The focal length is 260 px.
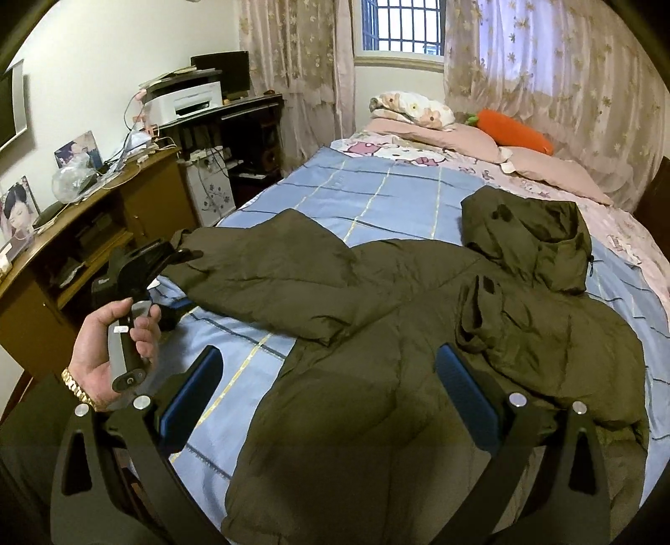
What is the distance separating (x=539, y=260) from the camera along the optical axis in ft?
1.118

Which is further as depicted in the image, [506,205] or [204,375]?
[506,205]

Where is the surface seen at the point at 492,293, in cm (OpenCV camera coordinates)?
(22.4, 2.9, 30.8)

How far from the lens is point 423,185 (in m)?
0.666

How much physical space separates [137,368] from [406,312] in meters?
0.326

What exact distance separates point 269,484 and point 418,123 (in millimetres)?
1294

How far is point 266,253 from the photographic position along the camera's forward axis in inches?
14.50

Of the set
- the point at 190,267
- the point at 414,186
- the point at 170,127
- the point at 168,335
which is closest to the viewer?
the point at 168,335

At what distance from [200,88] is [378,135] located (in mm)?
976

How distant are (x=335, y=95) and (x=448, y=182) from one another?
109.8 centimetres

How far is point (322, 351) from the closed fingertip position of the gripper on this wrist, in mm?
167

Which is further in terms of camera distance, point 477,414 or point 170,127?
point 170,127

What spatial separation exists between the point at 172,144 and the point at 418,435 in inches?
56.45

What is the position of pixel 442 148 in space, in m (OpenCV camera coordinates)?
(0.509, -0.568, 1.006)

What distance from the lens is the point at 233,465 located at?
199 mm

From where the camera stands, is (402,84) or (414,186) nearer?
(414,186)

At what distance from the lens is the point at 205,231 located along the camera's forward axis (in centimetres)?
45.4

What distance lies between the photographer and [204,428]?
0.227m

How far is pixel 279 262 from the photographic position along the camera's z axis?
0.352 m

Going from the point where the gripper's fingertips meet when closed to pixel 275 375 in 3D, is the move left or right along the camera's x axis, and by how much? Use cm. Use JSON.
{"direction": "left", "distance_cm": 6.8}

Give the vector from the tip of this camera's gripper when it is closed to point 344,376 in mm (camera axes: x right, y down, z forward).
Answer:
(12, 74, 129)

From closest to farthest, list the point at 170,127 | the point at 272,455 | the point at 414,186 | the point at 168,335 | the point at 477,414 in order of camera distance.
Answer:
the point at 477,414 → the point at 272,455 → the point at 168,335 → the point at 414,186 → the point at 170,127

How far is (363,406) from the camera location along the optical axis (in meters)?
0.229

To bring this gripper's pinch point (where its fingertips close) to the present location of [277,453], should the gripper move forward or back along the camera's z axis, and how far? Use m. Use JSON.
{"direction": "forward", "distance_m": 0.055}

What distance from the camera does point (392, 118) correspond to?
3.507 feet

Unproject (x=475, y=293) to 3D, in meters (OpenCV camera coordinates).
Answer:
(0.204, 0.031, 0.325)

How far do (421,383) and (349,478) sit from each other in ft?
0.427
